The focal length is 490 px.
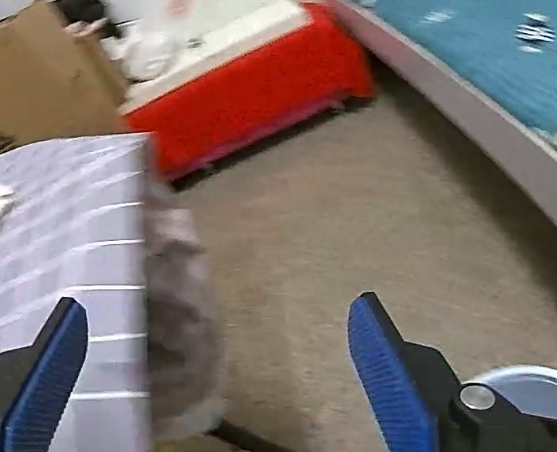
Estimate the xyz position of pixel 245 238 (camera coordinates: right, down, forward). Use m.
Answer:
(-0.095, 0.035, 1.400)

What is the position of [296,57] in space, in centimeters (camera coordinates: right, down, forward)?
(6.6, -53.7, 149.6)

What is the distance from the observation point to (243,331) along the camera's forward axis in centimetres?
115.0

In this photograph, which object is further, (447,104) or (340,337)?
(340,337)

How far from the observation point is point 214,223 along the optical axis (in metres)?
1.516

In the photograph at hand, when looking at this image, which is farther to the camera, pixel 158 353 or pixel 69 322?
pixel 158 353

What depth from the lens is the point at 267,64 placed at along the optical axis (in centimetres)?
149.0

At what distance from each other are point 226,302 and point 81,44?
2.979ft

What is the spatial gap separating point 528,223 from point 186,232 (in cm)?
90.8

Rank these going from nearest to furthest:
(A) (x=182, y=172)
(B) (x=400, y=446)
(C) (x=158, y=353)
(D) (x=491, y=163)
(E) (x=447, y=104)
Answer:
(B) (x=400, y=446)
(C) (x=158, y=353)
(E) (x=447, y=104)
(D) (x=491, y=163)
(A) (x=182, y=172)

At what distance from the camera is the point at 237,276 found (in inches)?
51.29

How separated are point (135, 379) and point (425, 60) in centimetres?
92.1

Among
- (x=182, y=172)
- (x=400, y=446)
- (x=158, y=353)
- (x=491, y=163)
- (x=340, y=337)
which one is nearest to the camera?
(x=400, y=446)

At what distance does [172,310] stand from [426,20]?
0.898m

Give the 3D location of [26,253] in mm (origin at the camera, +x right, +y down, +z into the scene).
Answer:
(-170, 21, 299)

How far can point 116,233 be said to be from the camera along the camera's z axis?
278mm

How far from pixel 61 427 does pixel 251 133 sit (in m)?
1.495

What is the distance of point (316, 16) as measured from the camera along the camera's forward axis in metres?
1.510

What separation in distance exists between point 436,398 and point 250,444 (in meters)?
0.594

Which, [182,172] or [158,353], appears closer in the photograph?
[158,353]

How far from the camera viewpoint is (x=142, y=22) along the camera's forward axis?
165.6 centimetres

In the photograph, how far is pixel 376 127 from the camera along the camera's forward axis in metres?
1.547

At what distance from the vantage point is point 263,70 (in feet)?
4.929
